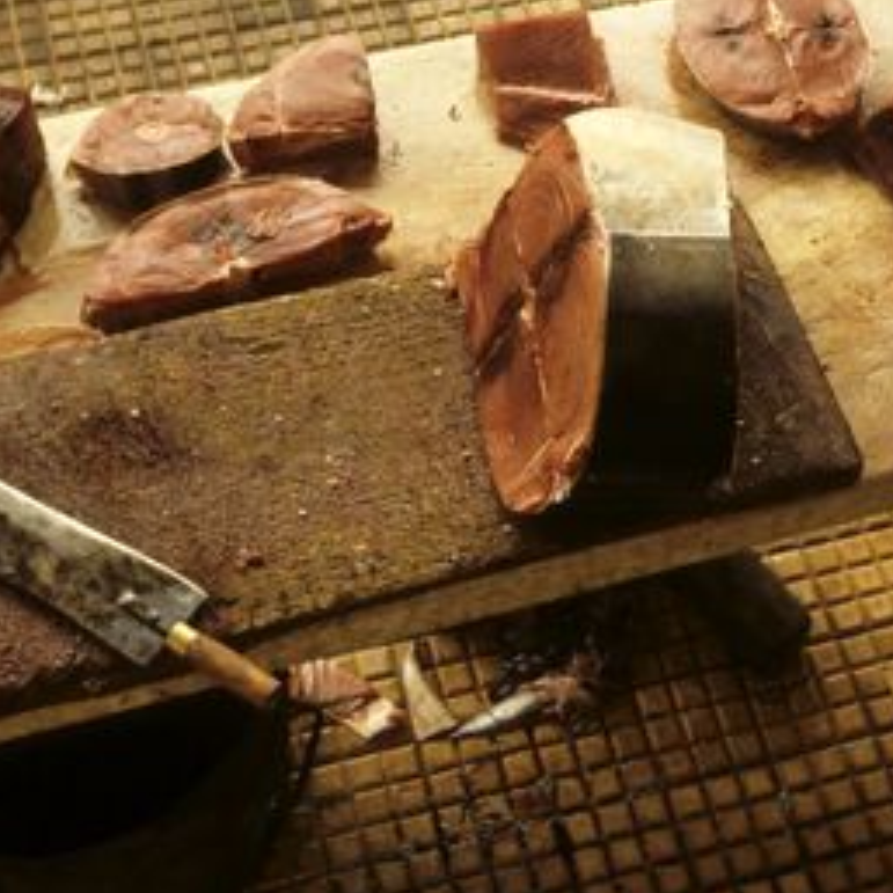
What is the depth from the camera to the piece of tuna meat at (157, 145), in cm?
235.2
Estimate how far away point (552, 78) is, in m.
2.443
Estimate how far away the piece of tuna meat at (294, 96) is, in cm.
238.5
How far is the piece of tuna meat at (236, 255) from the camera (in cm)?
224.0
